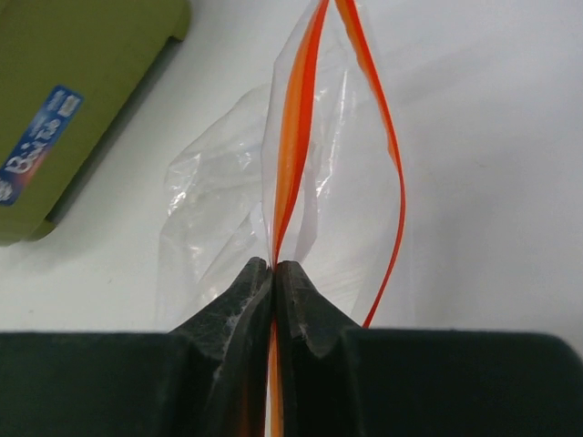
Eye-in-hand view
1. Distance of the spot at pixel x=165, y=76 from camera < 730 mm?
yes
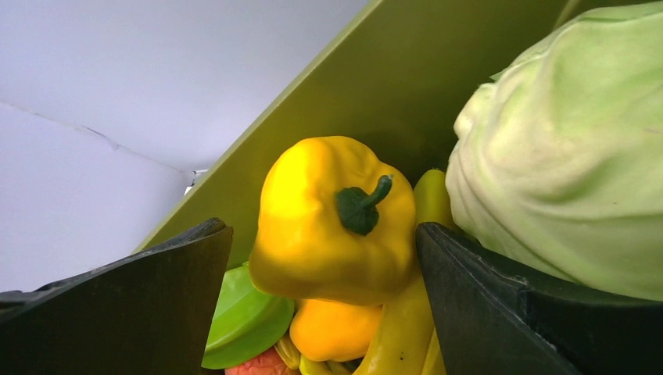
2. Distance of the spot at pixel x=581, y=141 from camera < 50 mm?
no
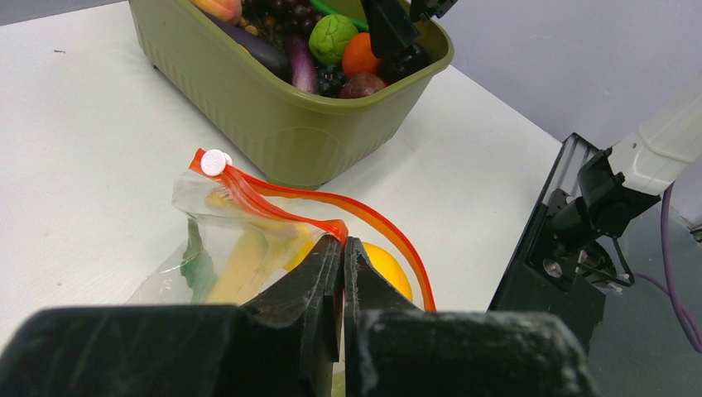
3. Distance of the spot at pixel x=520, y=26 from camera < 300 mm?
no
